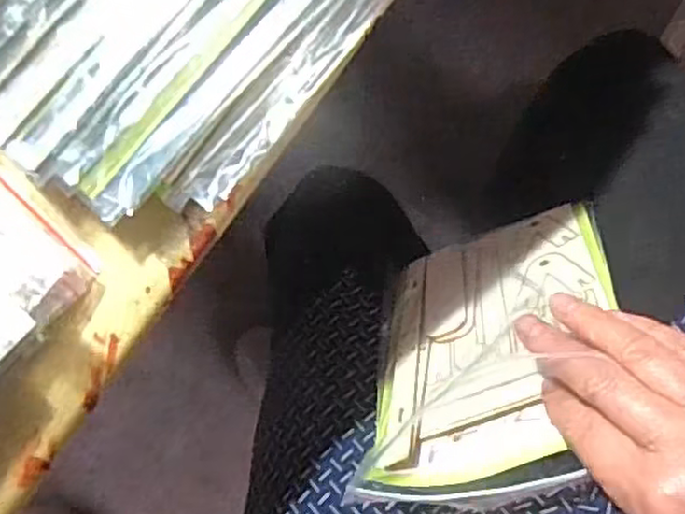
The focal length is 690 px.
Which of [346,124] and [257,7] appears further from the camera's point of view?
[346,124]

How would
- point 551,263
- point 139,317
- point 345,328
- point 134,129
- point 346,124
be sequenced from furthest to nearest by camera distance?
point 346,124, point 345,328, point 551,263, point 139,317, point 134,129

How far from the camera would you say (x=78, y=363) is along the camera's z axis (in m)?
0.266

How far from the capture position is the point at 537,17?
1.027 metres

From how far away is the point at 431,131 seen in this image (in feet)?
3.322

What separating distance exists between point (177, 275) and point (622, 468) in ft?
0.612

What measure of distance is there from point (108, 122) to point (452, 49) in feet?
2.772

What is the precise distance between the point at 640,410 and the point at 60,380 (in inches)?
8.73

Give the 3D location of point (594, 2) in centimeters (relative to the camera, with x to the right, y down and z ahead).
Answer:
(37.6, -38.0, 102.5)

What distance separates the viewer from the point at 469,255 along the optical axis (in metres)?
0.472

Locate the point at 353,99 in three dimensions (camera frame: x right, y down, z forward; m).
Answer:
(0.015, -0.217, 0.959)

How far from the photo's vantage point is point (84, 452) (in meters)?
0.974

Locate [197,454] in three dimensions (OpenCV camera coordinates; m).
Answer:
(-0.211, 0.288, 1.018)

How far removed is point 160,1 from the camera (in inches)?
8.99

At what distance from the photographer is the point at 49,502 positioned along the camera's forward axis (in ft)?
3.154

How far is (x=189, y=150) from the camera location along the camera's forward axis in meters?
0.247

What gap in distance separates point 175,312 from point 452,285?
2.064 feet

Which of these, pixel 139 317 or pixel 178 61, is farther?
pixel 139 317

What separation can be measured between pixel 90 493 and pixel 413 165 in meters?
0.649

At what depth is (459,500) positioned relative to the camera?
312mm

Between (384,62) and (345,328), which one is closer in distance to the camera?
(345,328)

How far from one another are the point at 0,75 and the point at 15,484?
14.9 cm

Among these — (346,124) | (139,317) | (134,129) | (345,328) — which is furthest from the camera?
(346,124)
